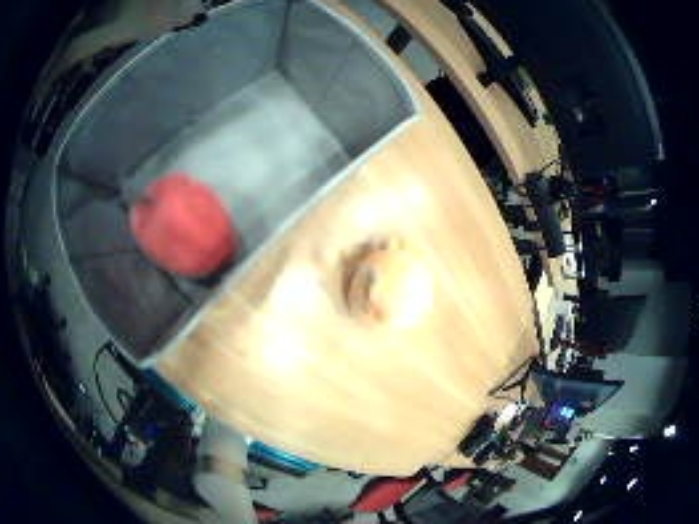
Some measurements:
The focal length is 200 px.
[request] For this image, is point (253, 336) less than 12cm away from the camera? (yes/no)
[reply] no
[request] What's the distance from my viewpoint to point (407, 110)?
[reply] about 0.155m
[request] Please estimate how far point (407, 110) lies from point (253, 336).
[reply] about 0.349m
